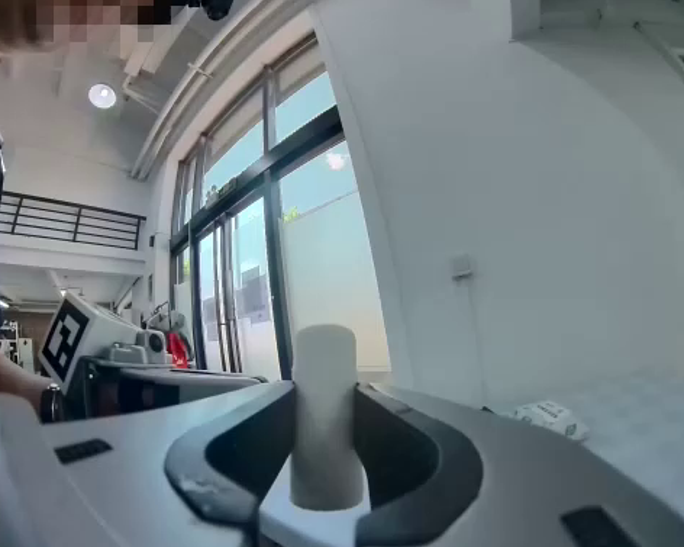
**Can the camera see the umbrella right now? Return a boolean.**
False

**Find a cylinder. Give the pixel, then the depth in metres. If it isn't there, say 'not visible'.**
(x=326, y=402), 0.098 meters

